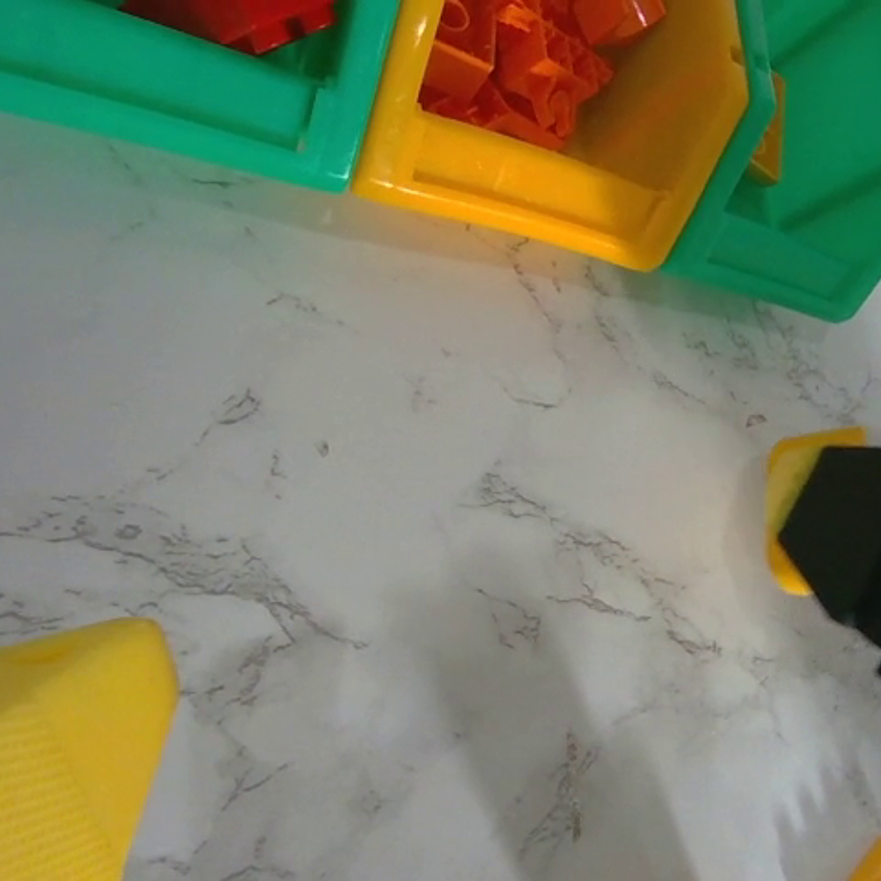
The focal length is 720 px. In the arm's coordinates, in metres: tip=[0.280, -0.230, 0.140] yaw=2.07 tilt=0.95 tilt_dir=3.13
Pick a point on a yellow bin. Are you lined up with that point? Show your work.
Yellow bin: at (547, 204)
Going straight down, the gripper lands at: (271, 644)
Offset right in the image ~ 0.064 m
Offset up in the image ~ 0.142 m
Image right, in the arm's axes = (cos(yaw), sin(yaw)) = (cos(2.07), sin(2.07)) = (-0.479, 0.878)
Image up, in the arm's axes = (-sin(yaw), cos(yaw)) = (-0.878, -0.479)
Move = offset right * image right + offset up * image up = 0.064 * (-0.479, 0.878) + 0.142 * (-0.878, -0.479) = (-0.155, -0.012) m
Target = tip + move = (0.280, -0.230) + (-0.155, -0.012) = (0.125, -0.242) m
Length of the move = sqrt((-0.155)**2 + (-0.012)**2) = 0.155 m
Lined up (within 0.02 m)? 0.155 >= 0.02, so no
